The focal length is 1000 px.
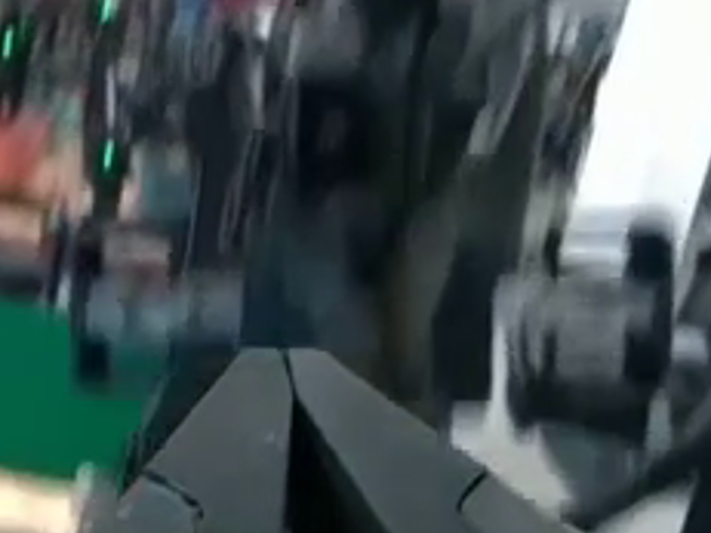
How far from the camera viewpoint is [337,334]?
0.307 m

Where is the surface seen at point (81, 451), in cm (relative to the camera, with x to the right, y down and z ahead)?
(-47.0, 31.7, 167.1)

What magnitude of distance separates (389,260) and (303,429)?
0.228 meters

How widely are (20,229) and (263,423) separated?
1694 millimetres

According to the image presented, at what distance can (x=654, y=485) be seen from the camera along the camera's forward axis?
0.687 m

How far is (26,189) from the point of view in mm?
1856

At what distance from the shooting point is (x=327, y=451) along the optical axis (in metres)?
0.083

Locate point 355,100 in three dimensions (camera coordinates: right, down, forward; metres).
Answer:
(-0.001, -0.055, 0.330)

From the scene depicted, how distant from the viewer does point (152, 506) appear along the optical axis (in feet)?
0.226

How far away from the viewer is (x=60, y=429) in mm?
1664

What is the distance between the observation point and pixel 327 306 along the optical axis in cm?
30.9

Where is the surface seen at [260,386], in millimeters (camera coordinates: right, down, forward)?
(-9, 11, 95)

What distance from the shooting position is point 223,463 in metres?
0.077

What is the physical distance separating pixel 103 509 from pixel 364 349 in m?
0.543

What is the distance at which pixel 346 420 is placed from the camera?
0.288 ft
